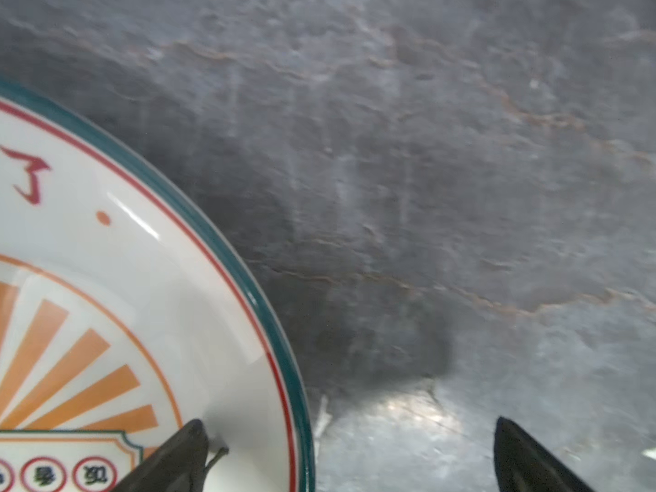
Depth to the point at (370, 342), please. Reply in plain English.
Somewhere near 0.105 metres.
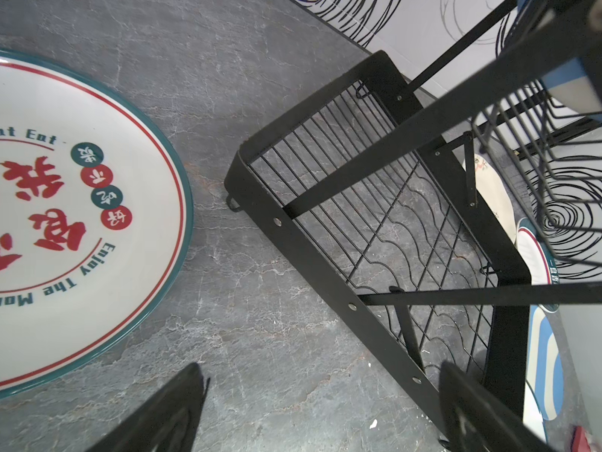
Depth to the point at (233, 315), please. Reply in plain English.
Somewhere near 0.227 metres.
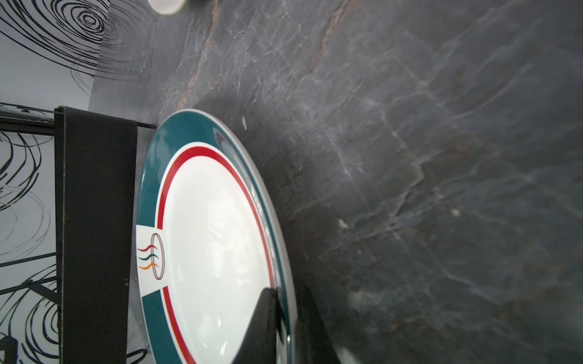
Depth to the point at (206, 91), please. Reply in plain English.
Somewhere near 0.156 metres.
